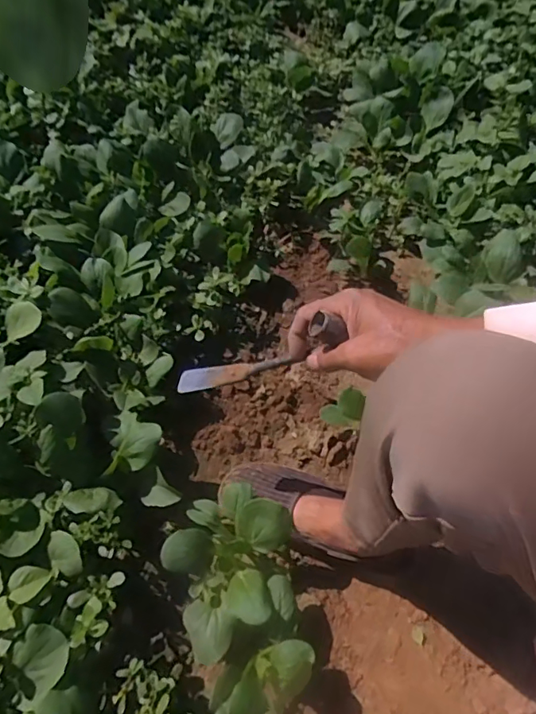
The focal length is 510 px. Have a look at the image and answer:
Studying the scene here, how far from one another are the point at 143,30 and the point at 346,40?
0.509 metres

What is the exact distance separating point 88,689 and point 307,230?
75.8 centimetres

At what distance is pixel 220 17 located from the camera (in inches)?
45.98

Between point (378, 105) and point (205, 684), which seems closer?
point (205, 684)

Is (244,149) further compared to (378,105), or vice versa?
(378,105)

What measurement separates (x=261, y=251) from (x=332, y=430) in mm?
349

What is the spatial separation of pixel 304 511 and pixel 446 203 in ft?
2.119

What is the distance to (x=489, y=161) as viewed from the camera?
37.20 inches

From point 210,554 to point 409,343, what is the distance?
1.169 feet

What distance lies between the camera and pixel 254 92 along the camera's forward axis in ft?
3.460

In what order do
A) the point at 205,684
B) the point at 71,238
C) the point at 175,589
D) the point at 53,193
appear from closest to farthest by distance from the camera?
the point at 205,684, the point at 175,589, the point at 71,238, the point at 53,193

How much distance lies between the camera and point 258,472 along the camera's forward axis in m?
0.651

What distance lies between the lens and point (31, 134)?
0.938 m

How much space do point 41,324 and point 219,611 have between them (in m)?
0.417

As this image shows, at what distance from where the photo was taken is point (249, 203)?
2.977 ft

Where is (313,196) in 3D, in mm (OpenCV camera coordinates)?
(83, -289, 915)

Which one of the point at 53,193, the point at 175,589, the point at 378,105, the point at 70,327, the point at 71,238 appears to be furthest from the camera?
the point at 378,105

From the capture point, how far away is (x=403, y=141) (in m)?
1.030

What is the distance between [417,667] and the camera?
1.886ft

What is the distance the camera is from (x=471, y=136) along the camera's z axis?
1.020m

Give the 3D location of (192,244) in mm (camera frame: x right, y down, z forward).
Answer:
(-123, -182, 819)

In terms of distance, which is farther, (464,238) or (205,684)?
(464,238)

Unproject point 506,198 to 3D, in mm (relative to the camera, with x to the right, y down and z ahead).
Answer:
(419, -278, 888)
